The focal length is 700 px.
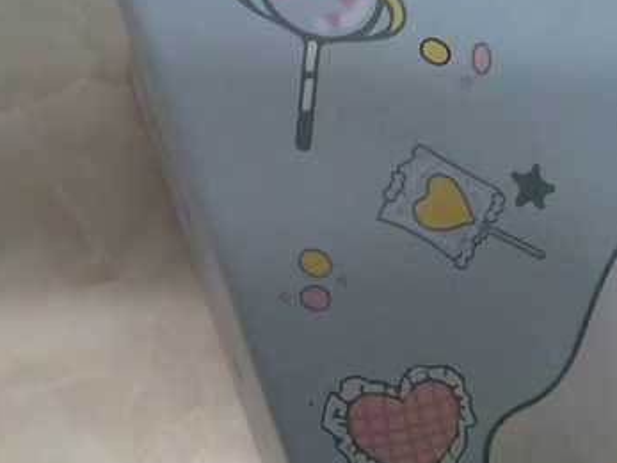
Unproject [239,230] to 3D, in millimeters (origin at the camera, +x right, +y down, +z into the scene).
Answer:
(-9, 0, 86)

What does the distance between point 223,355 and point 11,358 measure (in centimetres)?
4.7

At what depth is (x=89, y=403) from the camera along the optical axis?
0.494 feet

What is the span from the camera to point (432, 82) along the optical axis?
0.301 ft

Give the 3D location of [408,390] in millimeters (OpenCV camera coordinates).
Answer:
(12, 20, 91)

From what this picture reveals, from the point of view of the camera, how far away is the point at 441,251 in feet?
0.302

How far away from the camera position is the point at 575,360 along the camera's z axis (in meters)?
0.094

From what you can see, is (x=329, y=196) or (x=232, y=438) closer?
(x=329, y=196)

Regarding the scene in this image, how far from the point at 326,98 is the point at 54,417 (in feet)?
0.333

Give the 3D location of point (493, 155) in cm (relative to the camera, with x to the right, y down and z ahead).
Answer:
(2.4, -1.0, 9.4)

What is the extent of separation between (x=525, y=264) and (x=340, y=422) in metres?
0.032

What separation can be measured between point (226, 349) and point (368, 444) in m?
0.073

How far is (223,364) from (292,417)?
7.3cm

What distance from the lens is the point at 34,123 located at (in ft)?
0.485

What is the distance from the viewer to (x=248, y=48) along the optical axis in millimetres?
86

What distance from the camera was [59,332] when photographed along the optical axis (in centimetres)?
14.9

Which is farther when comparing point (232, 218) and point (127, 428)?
point (127, 428)

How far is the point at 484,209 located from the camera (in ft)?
0.306

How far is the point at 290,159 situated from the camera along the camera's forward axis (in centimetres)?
8.8

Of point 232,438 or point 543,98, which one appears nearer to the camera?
point 543,98

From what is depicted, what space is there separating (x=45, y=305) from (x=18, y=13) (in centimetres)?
6.4
